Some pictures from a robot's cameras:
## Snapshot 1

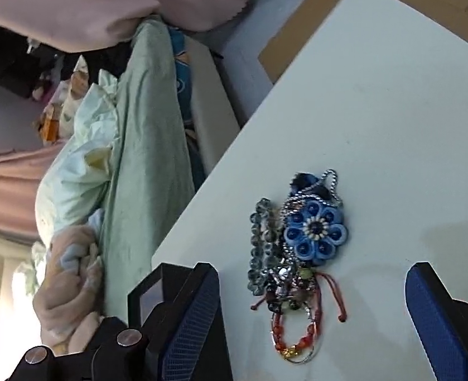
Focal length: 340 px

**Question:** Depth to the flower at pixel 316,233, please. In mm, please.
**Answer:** 208 millimeters

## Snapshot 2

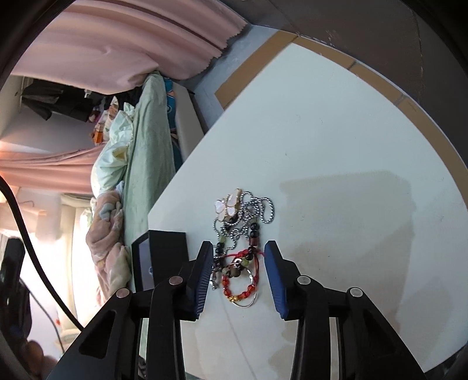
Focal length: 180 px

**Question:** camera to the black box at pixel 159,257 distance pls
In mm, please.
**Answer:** 212 millimeters

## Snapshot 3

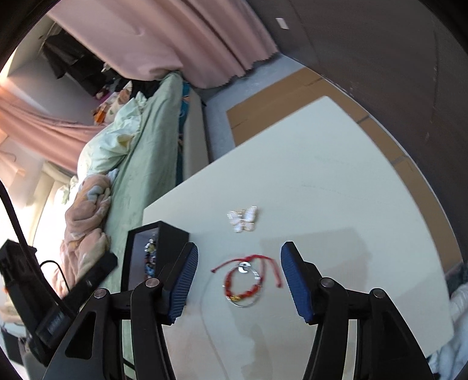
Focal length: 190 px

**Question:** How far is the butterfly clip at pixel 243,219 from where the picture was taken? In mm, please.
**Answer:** 231 millimeters

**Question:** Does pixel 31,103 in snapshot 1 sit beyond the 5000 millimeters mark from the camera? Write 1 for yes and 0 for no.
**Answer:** 0

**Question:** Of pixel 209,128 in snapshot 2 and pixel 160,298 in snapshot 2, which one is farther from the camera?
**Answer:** pixel 209,128 in snapshot 2

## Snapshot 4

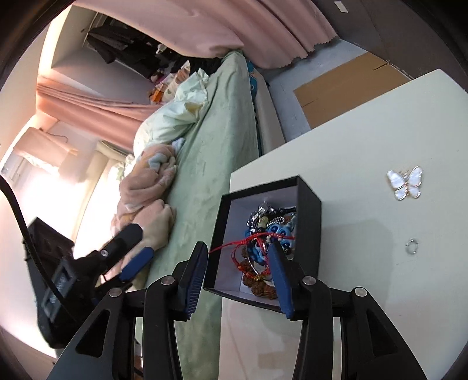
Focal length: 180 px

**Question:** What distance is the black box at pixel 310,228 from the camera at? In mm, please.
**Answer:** 147 millimeters

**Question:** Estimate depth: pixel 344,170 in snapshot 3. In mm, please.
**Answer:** 182 millimeters

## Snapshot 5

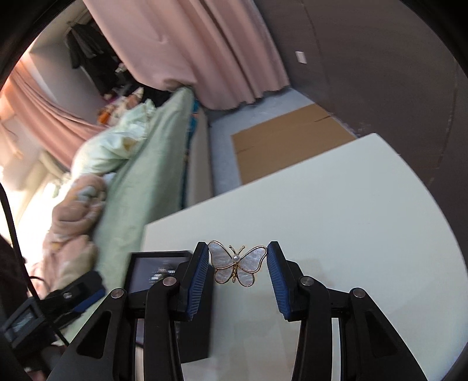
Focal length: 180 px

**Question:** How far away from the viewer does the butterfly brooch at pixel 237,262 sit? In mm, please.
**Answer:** 124 millimeters

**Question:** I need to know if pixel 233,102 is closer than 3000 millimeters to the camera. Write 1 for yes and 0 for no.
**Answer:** 1

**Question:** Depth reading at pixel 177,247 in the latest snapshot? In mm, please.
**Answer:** 257 millimeters

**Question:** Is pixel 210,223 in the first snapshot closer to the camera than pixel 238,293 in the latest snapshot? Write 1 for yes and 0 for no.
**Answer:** 0

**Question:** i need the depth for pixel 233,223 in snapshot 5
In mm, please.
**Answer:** 238 millimeters

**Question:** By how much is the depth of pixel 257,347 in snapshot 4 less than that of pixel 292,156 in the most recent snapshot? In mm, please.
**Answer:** 716 millimeters

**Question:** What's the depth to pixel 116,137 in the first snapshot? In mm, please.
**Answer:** 949 millimeters

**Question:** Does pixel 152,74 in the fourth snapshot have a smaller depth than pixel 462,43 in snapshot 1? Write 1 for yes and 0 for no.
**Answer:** 0

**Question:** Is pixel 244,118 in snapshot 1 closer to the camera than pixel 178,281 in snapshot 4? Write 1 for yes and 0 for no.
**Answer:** 0

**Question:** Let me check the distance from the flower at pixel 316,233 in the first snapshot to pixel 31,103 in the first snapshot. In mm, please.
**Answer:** 2751 millimeters

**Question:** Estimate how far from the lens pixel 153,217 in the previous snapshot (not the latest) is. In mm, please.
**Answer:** 407 millimeters

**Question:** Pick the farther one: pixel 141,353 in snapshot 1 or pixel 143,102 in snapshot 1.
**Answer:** pixel 143,102 in snapshot 1

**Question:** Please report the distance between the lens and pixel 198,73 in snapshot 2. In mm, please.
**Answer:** 1219 millimeters

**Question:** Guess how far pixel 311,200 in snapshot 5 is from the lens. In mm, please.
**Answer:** 207 millimeters

